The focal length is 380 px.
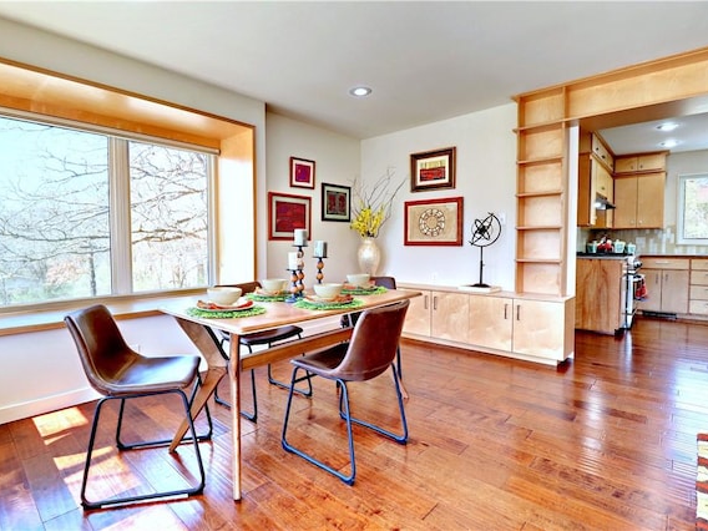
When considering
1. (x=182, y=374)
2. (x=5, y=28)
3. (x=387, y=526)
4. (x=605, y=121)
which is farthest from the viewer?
(x=605, y=121)

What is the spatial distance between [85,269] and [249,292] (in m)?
1.41

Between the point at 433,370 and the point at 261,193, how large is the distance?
2.33 metres

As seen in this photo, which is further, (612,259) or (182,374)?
(612,259)

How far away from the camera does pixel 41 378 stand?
2458 mm

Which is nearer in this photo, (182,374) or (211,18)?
(182,374)

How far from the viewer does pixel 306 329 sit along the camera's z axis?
14.2ft

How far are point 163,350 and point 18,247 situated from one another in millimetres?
1289

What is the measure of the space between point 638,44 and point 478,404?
2.75 meters

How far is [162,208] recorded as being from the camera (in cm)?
343

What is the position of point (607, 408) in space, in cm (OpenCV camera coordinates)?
(171, 97, 264)

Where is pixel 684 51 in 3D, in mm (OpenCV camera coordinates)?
(2382, -1544, 2842)

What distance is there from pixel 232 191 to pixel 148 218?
2.68ft

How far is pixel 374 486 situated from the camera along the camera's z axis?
1.77 meters

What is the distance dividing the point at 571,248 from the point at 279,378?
299 cm

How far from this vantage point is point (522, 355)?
3.71 m

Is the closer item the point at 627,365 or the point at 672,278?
the point at 627,365

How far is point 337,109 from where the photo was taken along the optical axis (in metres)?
3.89

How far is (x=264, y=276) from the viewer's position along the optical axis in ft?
12.4

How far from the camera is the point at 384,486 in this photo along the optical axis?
177 centimetres

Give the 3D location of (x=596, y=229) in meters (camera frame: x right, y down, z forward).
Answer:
(3.92, -0.58, 6.32)

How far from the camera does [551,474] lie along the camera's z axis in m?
1.88

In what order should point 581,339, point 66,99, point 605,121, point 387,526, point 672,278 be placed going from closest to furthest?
point 387,526, point 66,99, point 605,121, point 581,339, point 672,278
